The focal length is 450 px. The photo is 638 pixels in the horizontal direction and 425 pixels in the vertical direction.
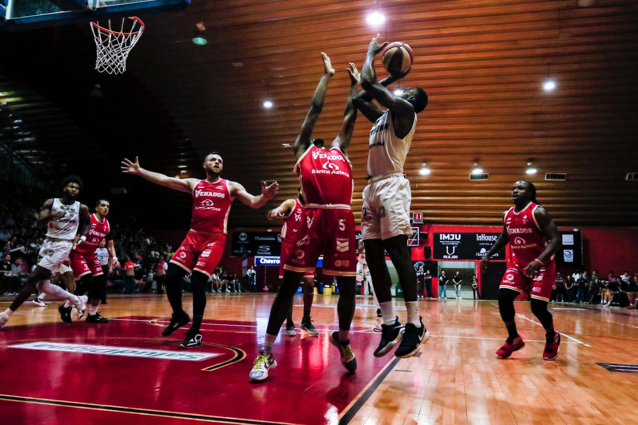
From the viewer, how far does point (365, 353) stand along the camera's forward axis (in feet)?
14.9

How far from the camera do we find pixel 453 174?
19.2m

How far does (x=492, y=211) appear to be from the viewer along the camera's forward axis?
68.8 ft

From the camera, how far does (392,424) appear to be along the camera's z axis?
2.34m

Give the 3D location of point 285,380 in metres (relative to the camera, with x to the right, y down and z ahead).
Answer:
(-0.24, 1.20, 3.20)

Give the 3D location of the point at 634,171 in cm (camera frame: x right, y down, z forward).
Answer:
(1253, -162, 1777)

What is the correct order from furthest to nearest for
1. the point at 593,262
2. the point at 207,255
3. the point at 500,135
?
the point at 593,262 > the point at 500,135 > the point at 207,255

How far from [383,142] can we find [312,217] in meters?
0.85

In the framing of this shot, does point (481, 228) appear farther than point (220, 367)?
Yes

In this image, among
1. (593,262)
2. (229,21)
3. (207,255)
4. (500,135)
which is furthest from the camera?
(593,262)

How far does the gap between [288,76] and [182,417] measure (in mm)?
14510

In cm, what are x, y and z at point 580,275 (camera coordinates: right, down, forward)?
(1203, 289, 2059)

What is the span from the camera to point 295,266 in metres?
3.42

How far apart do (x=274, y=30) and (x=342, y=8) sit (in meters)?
2.33

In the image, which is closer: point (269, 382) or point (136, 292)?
point (269, 382)

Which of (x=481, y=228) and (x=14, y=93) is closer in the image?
(x=14, y=93)

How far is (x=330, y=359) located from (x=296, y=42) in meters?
12.3

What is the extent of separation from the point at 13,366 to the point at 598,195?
21.7 m

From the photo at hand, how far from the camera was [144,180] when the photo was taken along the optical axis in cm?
2244

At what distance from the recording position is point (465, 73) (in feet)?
48.4

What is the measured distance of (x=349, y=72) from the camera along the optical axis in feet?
12.8

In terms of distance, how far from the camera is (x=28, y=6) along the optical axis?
5422 mm

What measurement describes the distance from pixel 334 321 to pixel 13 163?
2016 cm
